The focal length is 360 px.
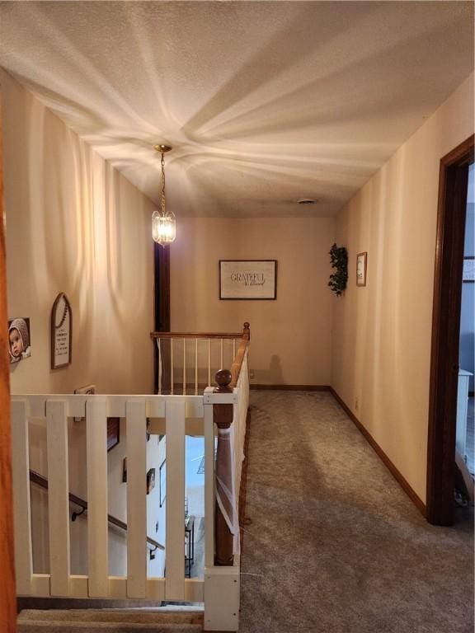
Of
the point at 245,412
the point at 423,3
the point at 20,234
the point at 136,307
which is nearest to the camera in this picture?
the point at 423,3

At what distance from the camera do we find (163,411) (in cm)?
149

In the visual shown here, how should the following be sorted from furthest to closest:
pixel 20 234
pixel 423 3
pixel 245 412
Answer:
pixel 245 412 > pixel 20 234 > pixel 423 3

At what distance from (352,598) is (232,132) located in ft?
9.13

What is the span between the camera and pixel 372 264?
340 centimetres

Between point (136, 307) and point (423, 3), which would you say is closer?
point (423, 3)

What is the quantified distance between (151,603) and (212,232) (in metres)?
4.45

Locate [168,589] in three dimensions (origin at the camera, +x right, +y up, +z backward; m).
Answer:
(-0.29, -1.17, -1.54)

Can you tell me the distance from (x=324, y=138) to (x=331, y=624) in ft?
9.25

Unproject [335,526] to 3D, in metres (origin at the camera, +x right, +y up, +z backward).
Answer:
(0.59, -1.27, -2.17)

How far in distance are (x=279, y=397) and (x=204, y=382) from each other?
109 cm

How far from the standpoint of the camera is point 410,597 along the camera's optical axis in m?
1.67

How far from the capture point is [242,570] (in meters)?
1.84

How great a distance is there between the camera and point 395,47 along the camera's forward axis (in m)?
1.62

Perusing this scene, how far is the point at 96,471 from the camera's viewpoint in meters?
1.54

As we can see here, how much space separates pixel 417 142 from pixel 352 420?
2.78 m

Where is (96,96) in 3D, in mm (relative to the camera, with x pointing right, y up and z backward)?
(-809, 1261, -2057)

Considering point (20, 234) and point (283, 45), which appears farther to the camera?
point (20, 234)

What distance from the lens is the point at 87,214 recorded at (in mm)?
2773

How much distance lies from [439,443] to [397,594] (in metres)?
0.85

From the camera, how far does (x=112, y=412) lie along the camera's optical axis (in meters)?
1.51

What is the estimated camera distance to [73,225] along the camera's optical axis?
257 cm

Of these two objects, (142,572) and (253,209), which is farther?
(253,209)
